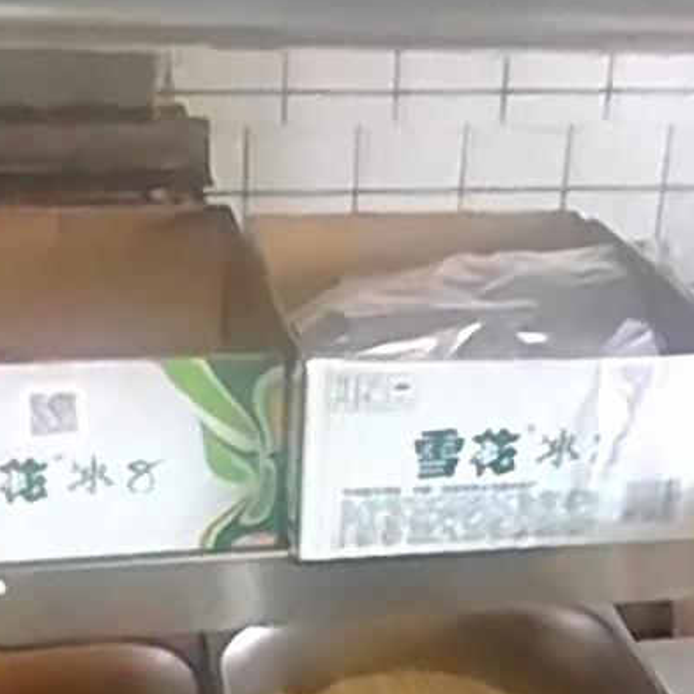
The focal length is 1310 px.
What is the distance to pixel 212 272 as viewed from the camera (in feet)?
2.587

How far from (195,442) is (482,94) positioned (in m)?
0.679

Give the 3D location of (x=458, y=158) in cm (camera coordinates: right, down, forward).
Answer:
(10.5, -17.8, 122.8)

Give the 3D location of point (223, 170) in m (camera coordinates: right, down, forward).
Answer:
(-0.111, -0.158, 1.171)

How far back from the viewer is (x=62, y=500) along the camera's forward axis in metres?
0.596

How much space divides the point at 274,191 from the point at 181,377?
61.9 centimetres

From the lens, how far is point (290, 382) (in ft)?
1.960

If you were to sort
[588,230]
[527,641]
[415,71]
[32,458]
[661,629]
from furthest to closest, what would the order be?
[415,71] → [661,629] → [527,641] → [588,230] → [32,458]

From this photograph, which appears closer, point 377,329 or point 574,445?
point 574,445

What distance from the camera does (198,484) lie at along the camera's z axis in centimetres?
60.9

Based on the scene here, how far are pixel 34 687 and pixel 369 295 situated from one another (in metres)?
0.319

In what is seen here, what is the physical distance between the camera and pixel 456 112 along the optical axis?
1.198m

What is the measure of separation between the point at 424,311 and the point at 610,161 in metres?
0.622

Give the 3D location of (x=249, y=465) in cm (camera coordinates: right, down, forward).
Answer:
(-4.5, 5.4, 61.0)

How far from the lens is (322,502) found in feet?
1.985

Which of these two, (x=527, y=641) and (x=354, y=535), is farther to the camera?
(x=527, y=641)

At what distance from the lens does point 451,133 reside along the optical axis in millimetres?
1211

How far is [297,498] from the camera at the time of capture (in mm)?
606

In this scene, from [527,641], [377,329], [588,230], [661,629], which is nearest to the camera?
[377,329]

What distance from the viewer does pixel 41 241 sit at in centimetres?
74.8

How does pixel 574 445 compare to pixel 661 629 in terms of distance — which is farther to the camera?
pixel 661 629

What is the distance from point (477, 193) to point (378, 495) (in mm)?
690

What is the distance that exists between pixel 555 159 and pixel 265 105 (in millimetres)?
292
